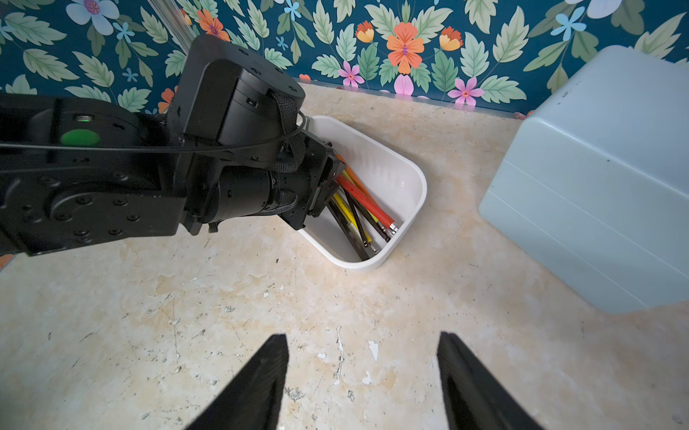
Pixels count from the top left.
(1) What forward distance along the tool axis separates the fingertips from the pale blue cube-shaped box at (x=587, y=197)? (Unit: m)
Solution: 0.128 m.
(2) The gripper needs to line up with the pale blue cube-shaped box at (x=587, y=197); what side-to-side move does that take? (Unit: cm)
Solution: 20.0 cm to the right.
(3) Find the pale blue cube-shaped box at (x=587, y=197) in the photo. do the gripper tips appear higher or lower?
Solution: Lower.
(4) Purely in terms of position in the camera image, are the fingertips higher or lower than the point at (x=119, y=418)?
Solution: Higher.
